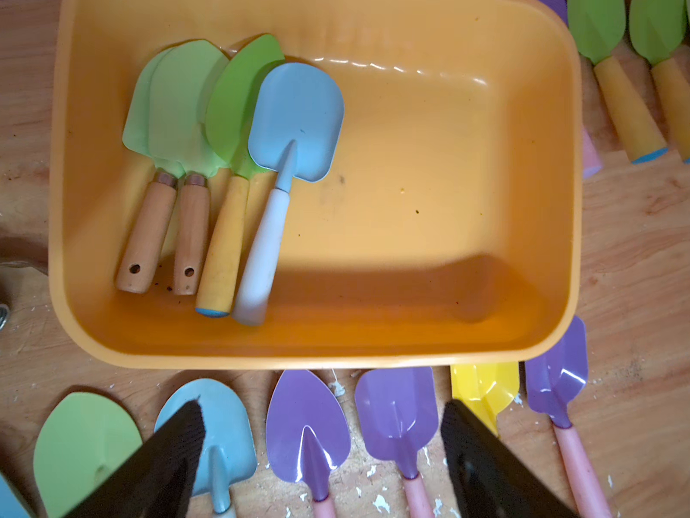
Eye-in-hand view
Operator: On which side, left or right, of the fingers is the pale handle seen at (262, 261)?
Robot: Left.
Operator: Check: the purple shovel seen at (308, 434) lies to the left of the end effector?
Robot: Yes.
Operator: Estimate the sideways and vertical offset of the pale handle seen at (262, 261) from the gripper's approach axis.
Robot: To line the gripper up with the pale handle seen at (262, 261) in its own frame, it should move 0.045 m to the left and 0.022 m down.
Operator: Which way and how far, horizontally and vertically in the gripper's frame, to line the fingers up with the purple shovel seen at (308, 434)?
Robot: Move 0.010 m to the left and 0.157 m down.
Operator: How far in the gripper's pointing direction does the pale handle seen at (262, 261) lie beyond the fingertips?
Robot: Looks like 0.137 m.
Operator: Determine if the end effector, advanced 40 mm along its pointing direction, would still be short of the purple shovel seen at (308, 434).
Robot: Yes.
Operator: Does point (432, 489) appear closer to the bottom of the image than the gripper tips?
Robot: Yes.
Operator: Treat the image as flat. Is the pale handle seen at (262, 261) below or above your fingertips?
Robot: The pale handle seen at (262, 261) appears above the fingertips in the image.
